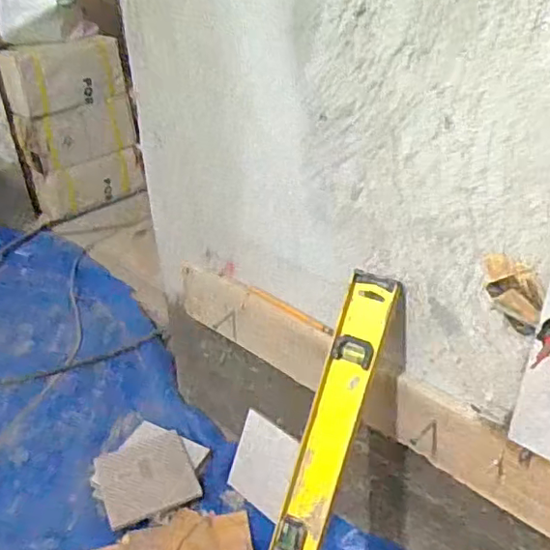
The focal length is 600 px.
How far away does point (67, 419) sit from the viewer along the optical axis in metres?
1.175

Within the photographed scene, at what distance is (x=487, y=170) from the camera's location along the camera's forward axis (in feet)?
1.710

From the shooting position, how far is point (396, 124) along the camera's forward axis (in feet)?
1.859

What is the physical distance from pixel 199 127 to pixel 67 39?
1041 millimetres

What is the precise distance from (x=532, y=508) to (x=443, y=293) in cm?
25.1

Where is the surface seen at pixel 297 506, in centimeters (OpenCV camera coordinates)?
(2.5, 26.0, 66.5)

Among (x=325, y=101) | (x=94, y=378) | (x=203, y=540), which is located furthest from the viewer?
(x=94, y=378)

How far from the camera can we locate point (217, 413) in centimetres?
108.1

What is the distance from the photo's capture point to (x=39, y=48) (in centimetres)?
158.3

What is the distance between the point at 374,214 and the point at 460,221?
100mm

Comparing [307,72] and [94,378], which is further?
[94,378]

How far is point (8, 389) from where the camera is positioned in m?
1.273

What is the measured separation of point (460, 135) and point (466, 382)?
0.877 ft

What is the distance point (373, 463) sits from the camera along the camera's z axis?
0.821 meters

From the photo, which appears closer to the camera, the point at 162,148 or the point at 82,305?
the point at 162,148

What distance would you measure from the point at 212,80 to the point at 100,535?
0.720m

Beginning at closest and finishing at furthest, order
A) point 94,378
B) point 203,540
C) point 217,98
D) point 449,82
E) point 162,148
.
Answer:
1. point 449,82
2. point 217,98
3. point 162,148
4. point 203,540
5. point 94,378

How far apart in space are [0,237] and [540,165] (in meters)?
1.559

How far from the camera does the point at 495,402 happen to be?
2.039ft

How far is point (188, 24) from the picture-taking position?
715 millimetres

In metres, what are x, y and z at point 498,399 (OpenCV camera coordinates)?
(0.232, 0.130, 0.617)

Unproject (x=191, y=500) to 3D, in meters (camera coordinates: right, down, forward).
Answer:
(-0.138, 0.374, 0.987)
